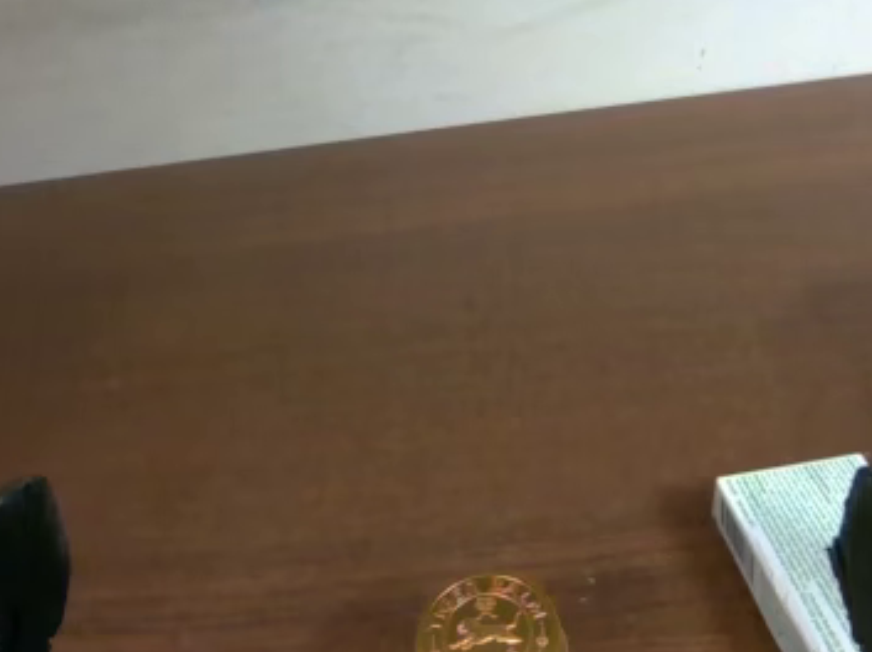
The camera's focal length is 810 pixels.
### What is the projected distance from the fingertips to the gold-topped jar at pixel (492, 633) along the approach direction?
6.8 centimetres

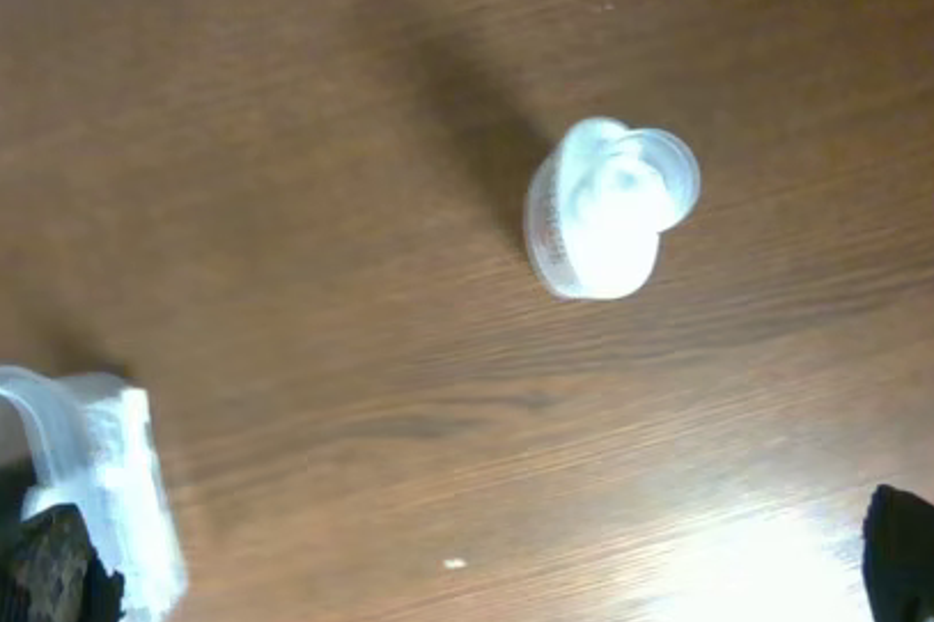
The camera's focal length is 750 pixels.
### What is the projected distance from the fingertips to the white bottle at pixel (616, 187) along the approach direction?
14.5 centimetres

